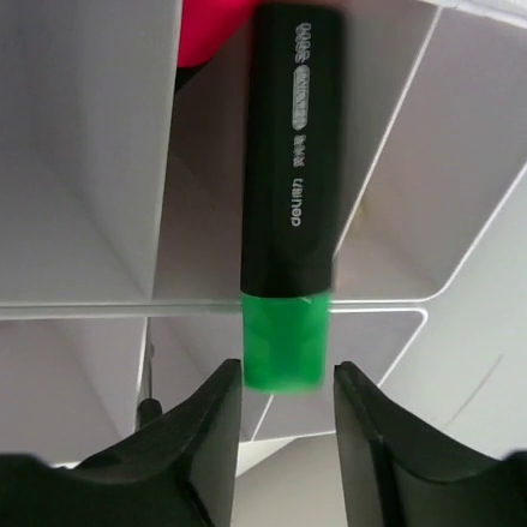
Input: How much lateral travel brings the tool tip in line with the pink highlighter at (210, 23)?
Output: Left by 1.8 cm
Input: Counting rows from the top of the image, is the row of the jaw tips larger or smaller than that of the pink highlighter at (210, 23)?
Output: Larger
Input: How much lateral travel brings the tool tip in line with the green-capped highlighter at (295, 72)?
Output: Right by 0.3 cm
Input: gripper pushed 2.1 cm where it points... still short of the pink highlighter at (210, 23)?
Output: Yes
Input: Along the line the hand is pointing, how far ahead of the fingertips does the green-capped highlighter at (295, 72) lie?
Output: Approximately 3.1 cm
